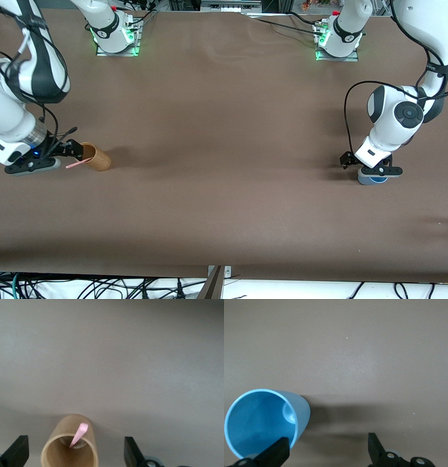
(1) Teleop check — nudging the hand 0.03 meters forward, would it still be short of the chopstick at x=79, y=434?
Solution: Yes.
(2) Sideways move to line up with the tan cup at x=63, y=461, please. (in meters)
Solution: 0.033 meters to the left.
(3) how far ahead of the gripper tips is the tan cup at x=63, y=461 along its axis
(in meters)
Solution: 0.113 meters.
